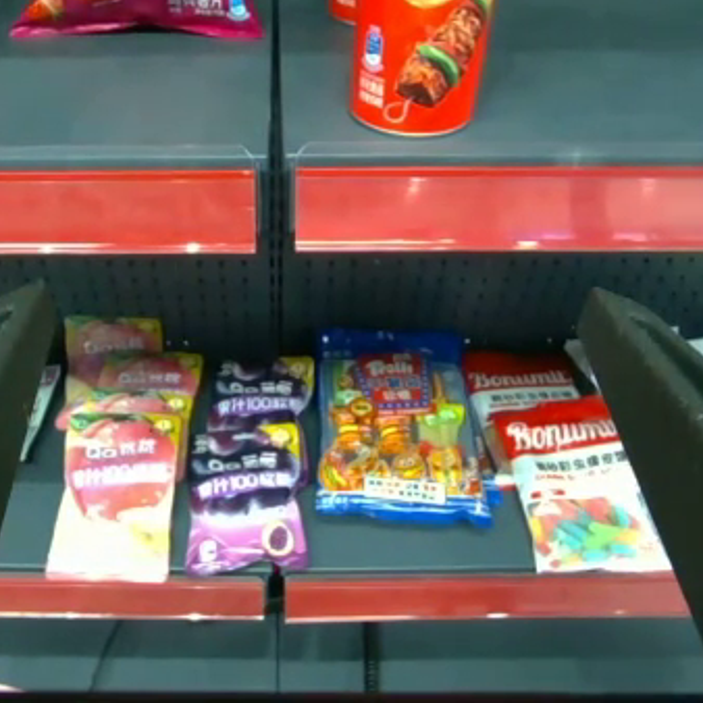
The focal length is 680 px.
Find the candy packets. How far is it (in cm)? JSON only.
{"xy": [396, 423], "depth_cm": 68.2}
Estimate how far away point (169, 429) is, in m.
0.675
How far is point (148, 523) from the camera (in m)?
0.623
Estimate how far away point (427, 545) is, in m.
0.620
